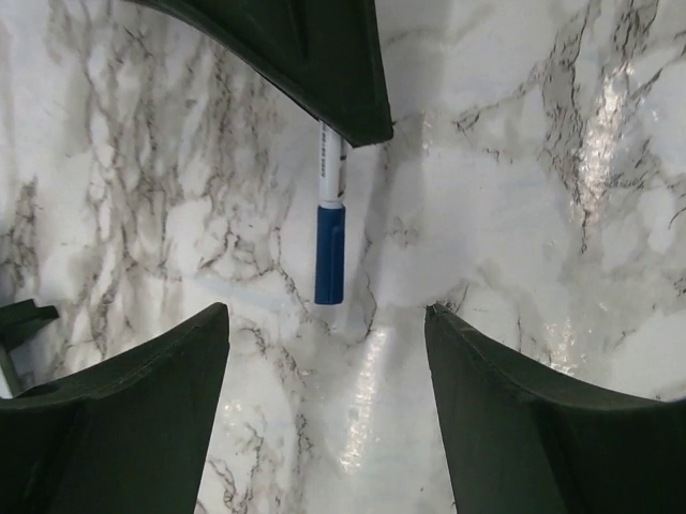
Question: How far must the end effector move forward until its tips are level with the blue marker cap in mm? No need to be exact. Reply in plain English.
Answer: Approximately 19 mm.

